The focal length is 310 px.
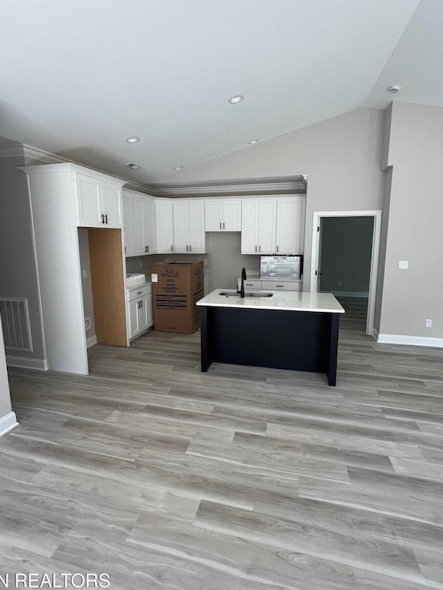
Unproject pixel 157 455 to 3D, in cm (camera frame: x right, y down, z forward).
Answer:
(-48, 119, 231)

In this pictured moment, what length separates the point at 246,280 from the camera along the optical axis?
18.1 feet

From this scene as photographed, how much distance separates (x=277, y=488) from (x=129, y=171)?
178 inches

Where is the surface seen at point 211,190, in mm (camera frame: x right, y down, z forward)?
(-192, -1988, 5706)

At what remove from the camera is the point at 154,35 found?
2098 millimetres

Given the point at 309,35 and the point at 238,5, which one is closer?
the point at 238,5

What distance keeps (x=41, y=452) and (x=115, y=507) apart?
0.87 meters

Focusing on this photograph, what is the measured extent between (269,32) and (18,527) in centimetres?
377

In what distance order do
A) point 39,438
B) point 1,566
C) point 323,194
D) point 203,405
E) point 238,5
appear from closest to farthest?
point 1,566
point 238,5
point 39,438
point 203,405
point 323,194

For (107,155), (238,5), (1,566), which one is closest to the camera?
(1,566)

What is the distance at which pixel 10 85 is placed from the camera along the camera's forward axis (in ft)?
7.40

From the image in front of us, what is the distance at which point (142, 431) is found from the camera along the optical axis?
2.59 meters

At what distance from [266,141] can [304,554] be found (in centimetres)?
493

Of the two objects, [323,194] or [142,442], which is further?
[323,194]

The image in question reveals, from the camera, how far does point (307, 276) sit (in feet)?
16.7

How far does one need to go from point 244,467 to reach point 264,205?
13.7 ft

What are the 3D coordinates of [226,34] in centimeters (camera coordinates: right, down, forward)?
(3, -201, 226)

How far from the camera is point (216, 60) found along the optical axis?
2.53 metres

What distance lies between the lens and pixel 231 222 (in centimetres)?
545

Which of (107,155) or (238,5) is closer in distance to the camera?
(238,5)

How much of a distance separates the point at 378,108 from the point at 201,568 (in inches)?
215

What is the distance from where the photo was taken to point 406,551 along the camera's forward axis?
164 centimetres

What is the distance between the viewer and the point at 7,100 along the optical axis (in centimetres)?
242
